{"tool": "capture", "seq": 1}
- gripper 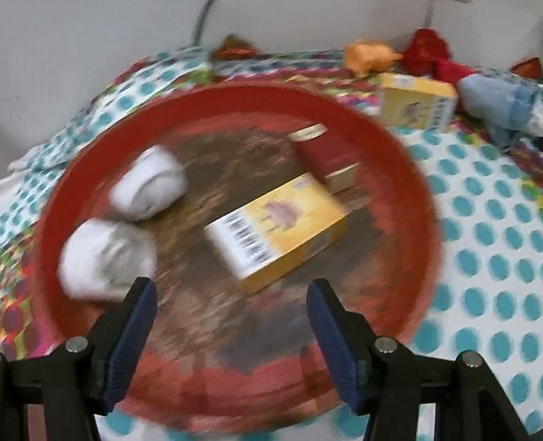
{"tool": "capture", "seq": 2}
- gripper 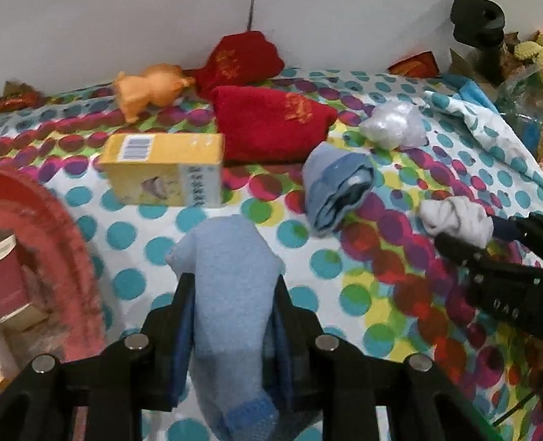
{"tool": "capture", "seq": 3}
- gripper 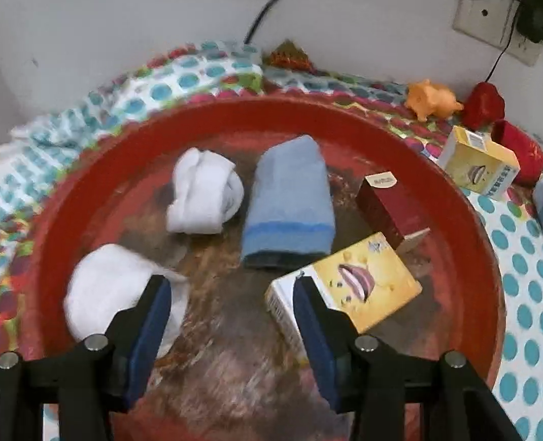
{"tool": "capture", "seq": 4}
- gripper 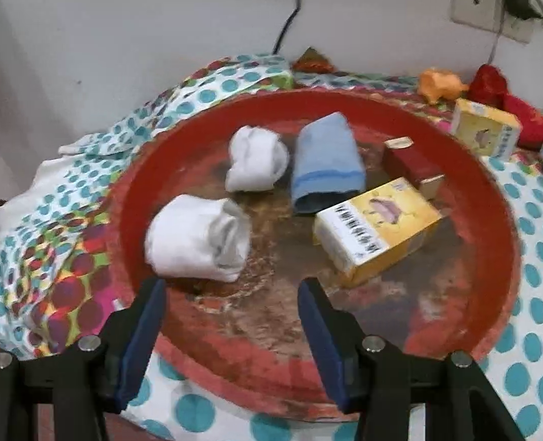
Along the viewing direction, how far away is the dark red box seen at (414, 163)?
25.7 centimetres
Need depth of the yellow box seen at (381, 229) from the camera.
20.9 centimetres
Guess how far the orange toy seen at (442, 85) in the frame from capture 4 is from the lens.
36.9 centimetres
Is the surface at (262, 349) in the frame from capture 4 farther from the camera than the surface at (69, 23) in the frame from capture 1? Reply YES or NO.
NO
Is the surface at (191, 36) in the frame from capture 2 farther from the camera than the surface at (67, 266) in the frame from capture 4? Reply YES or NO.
YES
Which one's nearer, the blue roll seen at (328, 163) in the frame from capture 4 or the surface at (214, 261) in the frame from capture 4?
the surface at (214, 261) in the frame from capture 4
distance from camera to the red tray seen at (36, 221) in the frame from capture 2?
21.0 centimetres
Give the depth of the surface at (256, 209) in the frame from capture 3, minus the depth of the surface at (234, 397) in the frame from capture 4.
6.8 centimetres
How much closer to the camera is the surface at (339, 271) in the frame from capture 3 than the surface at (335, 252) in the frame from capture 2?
4.7 centimetres
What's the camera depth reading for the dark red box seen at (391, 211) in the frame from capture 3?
22.1 centimetres
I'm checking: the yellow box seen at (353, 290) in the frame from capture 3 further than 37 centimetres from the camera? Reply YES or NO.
NO
